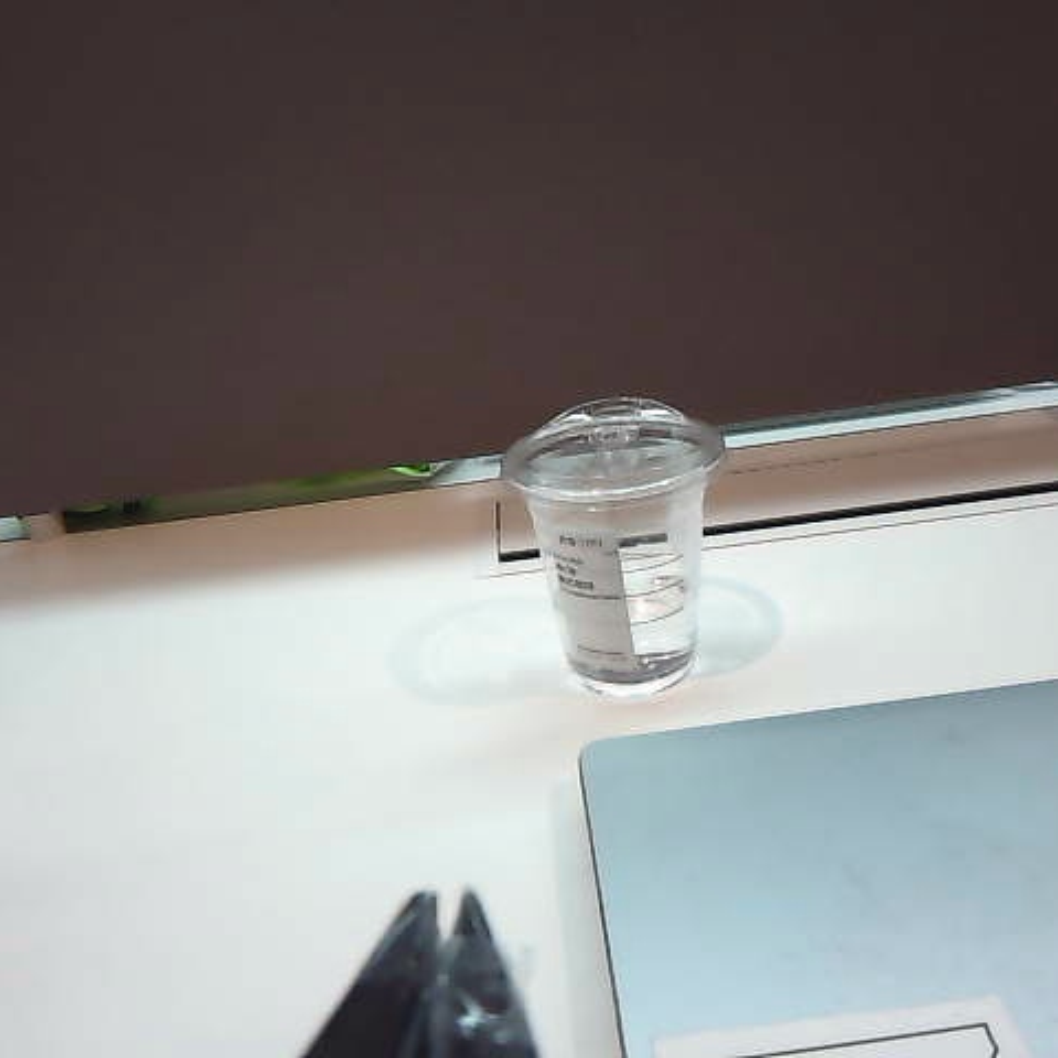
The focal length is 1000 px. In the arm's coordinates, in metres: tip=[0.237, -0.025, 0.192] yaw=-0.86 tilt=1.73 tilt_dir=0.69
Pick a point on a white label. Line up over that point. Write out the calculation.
White label: at (929, 1023)
Going straight down, the gripper lands: below the picture
Offset right in the picture ~ 0.087 m
Offset up in the picture ~ 0.119 m
Picture right, in the arm's axes = (cos(yaw), sin(yaw)) = (cos(-0.86), sin(-0.86)) = (0.652, -0.758)
Picture up, in the arm's axes = (-sin(yaw), cos(yaw)) = (0.758, 0.652)
Move = offset right * picture right + offset up * picture up = 0.087 * (0.652, -0.758) + 0.119 * (0.758, 0.652) = (0.147, 0.012) m
Target = tip + move = (0.237, -0.025) + (0.147, 0.012) = (0.384, -0.013) m
Distance to move = sqrt(0.147**2 + 0.012**2) = 0.147 m
Lined up already (within 0.02 m)? 0.147 >= 0.02, so no
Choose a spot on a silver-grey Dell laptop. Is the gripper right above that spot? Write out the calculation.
Silver-grey Dell laptop: at (1017, 847)
Going straight down, the gripper lands: below the picture
Offset right in the picture ~ 0.133 m
Offset up in the picture ~ 0.177 m
Picture right, in the arm's axes = (cos(yaw), sin(yaw)) = (cos(-0.86), sin(-0.86)) = (0.652, -0.758)
Picture up, in the arm's axes = (-sin(yaw), cos(yaw)) = (0.758, 0.652)
Move = offset right * picture right + offset up * picture up = 0.133 * (0.652, -0.758) + 0.177 * (0.758, 0.652) = (0.221, 0.015) m
Target = tip + move = (0.237, -0.025) + (0.221, 0.015) = (0.458, -0.010) m
Distance to move = sqrt(0.221**2 + 0.015**2) = 0.222 m
Lined up (within 0.02 m)? 0.222 >= 0.02, so no
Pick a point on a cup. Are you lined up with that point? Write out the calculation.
Cup: at (616, 472)
Going straight down, the gripper lands: below the picture
Offset right in the picture ~ 0.029 m
Offset up in the picture ~ 0.302 m
Picture right, in the arm's axes = (cos(yaw), sin(yaw)) = (cos(-0.86), sin(-0.86)) = (0.652, -0.758)
Picture up, in the arm's axes = (-sin(yaw), cos(yaw)) = (0.758, 0.652)
Move = offset right * picture right + offset up * picture up = 0.029 * (0.652, -0.758) + 0.302 * (0.758, 0.652) = (0.248, 0.175) m
Target = tip + move = (0.237, -0.025) + (0.248, 0.175) = (0.485, 0.150) m
Distance to move = sqrt(0.248**2 + 0.175**2) = 0.304 m
Lined up (within 0.02 m)? 0.304 >= 0.02, so no
